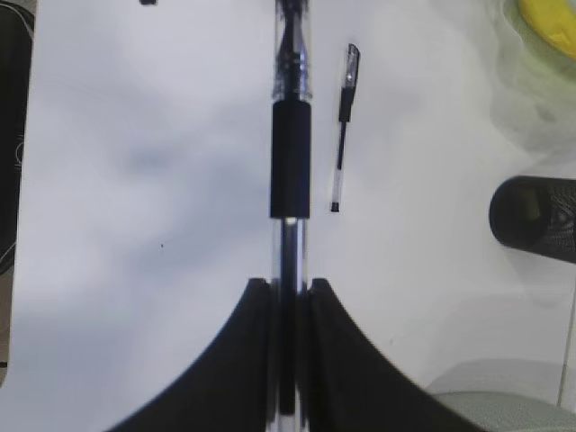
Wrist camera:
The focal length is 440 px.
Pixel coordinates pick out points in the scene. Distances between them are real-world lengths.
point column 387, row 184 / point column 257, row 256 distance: 14 centimetres
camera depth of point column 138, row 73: 34 centimetres
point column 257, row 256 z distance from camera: 39 centimetres
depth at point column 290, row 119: 11 centimetres
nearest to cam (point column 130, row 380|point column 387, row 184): point column 130, row 380
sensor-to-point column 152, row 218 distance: 36 centimetres
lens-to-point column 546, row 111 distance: 48 centimetres
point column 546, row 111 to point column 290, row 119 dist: 47 centimetres
